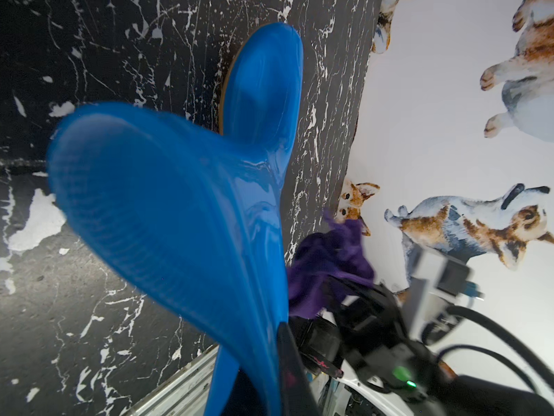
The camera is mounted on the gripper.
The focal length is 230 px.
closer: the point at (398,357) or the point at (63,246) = point at (63,246)
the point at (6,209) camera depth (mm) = 140
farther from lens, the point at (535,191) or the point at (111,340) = point at (535,191)
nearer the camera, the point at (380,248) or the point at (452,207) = point at (452,207)
